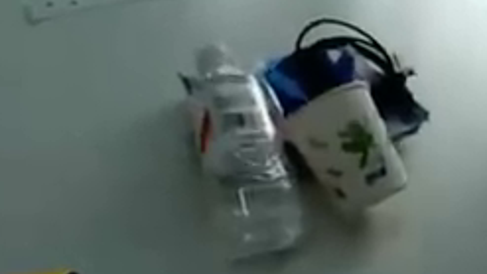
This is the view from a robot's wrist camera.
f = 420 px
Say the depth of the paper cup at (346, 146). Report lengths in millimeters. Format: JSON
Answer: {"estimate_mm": 274}
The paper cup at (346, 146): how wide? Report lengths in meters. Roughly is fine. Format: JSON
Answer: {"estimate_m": 0.06}
